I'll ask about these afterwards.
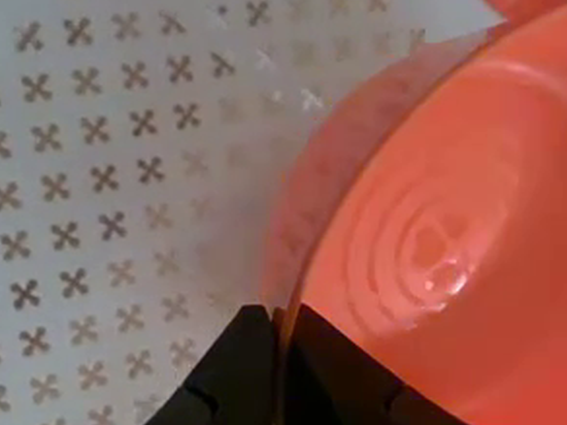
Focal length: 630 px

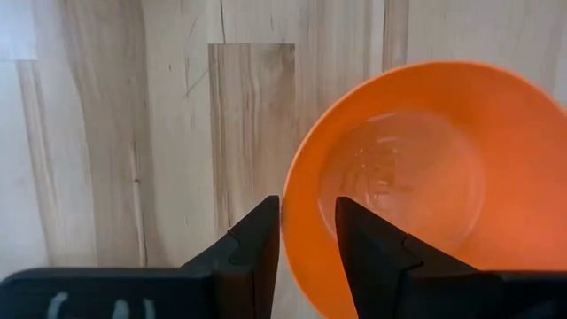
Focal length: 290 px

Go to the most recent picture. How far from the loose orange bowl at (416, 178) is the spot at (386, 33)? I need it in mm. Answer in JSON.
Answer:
{"value_mm": 75}
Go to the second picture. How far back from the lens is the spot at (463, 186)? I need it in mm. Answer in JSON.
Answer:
{"value_mm": 144}
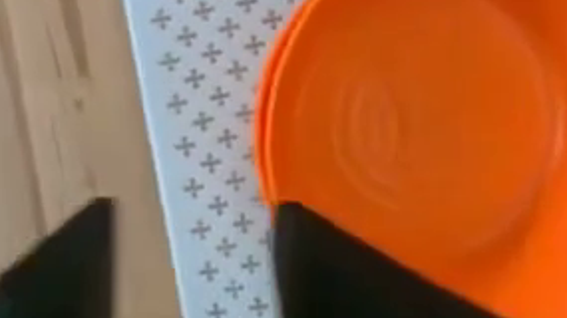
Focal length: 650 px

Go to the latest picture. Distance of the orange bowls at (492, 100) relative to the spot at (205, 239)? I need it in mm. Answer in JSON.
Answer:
{"value_mm": 107}
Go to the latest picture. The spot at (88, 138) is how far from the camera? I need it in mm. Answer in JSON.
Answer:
{"value_mm": 359}
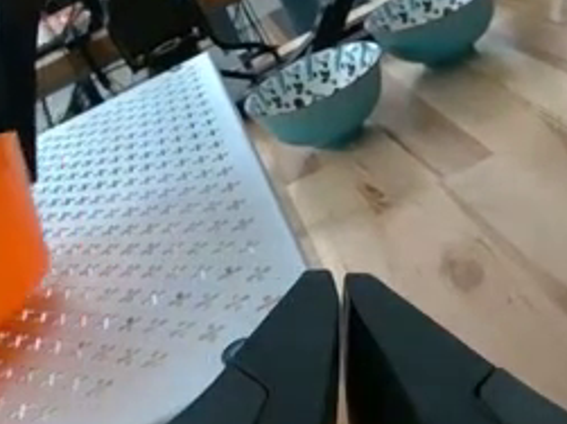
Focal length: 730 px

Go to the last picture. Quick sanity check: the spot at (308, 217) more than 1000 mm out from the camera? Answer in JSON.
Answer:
{"value": false}
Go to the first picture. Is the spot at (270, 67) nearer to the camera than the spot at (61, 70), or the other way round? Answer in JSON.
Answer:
{"value": "spot at (61, 70)"}
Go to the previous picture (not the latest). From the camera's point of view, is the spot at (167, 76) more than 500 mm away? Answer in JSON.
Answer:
{"value": false}
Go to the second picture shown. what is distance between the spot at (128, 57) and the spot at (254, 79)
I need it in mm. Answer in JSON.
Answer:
{"value_mm": 65}
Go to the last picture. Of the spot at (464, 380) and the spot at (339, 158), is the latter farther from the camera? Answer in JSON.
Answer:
{"value": true}
